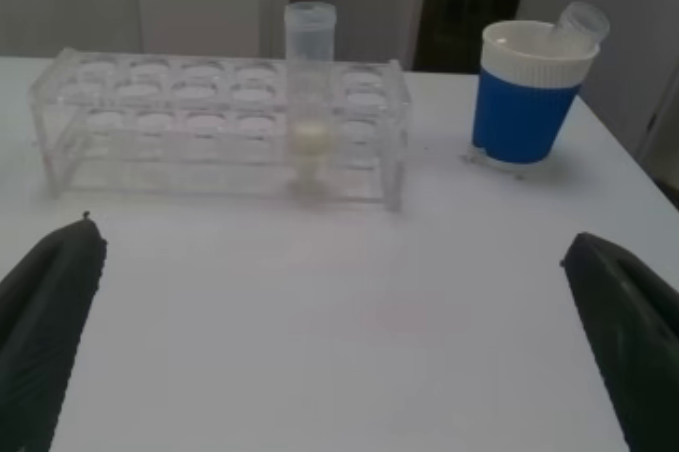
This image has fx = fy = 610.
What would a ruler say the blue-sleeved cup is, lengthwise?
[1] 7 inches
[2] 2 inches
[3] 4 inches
3
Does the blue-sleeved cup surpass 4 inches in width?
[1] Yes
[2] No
2
